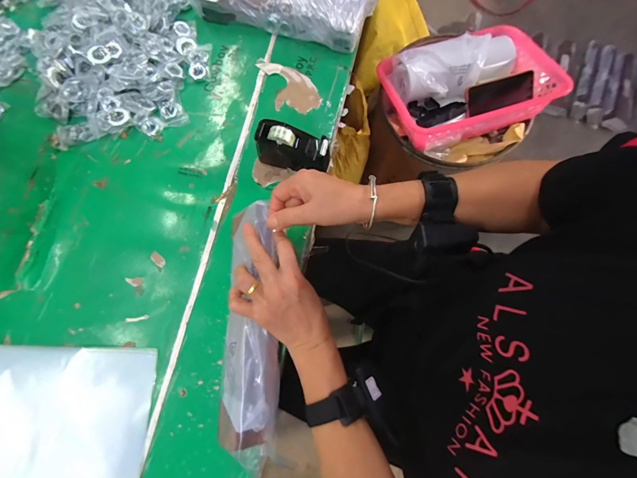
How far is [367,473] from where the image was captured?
0.304 metres

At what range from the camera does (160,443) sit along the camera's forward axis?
401 mm

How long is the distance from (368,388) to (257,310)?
0.546 ft

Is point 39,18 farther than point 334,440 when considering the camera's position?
Yes

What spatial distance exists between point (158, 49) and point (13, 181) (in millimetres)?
332

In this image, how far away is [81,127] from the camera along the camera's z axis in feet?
1.659

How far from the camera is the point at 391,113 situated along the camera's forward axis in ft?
2.345

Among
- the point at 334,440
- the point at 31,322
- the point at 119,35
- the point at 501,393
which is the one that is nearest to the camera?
the point at 501,393

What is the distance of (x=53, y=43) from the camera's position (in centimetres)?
53.2

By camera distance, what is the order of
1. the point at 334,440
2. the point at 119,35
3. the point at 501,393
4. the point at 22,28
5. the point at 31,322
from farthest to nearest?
the point at 22,28
the point at 119,35
the point at 31,322
the point at 334,440
the point at 501,393

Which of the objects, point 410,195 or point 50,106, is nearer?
point 410,195

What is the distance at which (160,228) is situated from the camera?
47.8 cm

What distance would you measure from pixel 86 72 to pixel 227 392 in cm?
57.8

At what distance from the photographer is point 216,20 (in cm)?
55.5

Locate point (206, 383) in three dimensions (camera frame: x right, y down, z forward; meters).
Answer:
(-0.158, 0.203, 0.420)

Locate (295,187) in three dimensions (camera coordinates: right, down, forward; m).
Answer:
(-0.027, -0.061, 0.349)

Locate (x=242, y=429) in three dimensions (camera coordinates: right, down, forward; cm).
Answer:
(-8.9, 22.4, 35.0)

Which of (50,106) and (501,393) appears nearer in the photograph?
(501,393)

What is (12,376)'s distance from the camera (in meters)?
0.414

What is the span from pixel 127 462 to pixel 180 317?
194 millimetres

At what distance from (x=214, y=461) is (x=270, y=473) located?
66.5 cm

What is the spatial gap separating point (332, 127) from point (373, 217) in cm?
25.5

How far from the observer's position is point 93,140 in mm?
507
